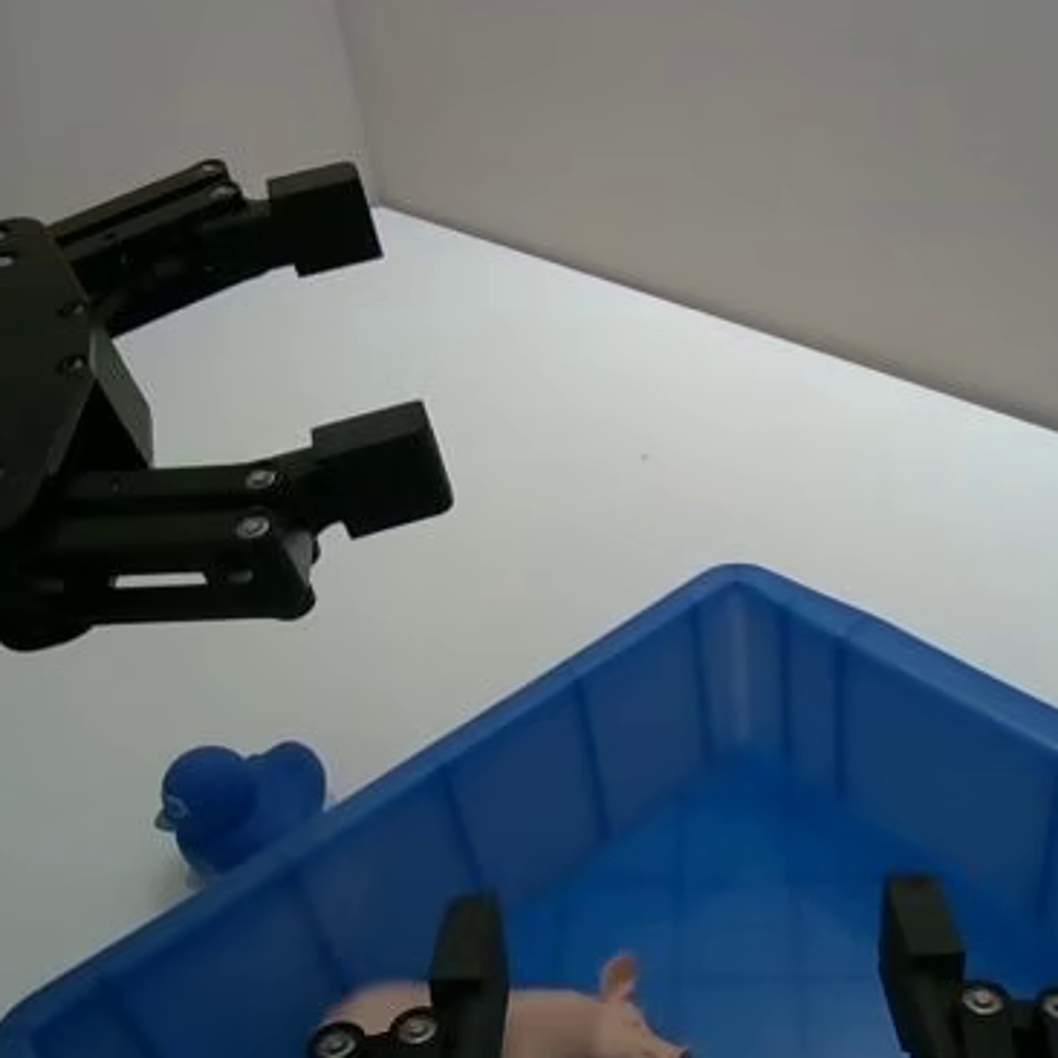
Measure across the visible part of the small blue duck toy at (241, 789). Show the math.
Actual span: about 4.9 cm
Edges: (170, 834), (307, 749)
Apparent span = sqrt((307 - 170)^2 + (834 - 749)^2) = 161 px
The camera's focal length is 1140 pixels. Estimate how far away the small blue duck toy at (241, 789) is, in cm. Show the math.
Depth = focal length * actual span / apparent span = 1140 * 4.9 / 161 = 34.7 cm
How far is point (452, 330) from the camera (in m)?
0.684
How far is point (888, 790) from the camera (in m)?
0.346
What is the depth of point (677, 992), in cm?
31.9
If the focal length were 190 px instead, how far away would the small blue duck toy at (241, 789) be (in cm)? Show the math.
Depth = focal length * actual span / apparent span = 190 * 4.9 / 161 = 5.8 cm
